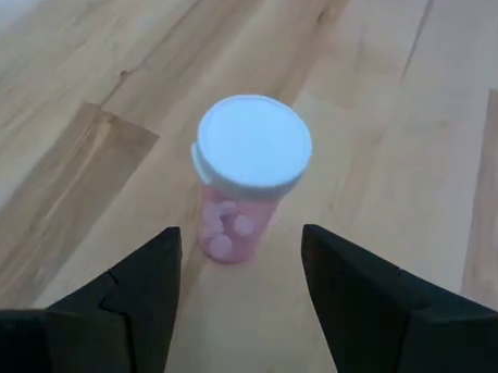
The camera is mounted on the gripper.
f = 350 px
Current distance from fingertips to the pink medicine bottle @ (246, 177)? [m]

0.038

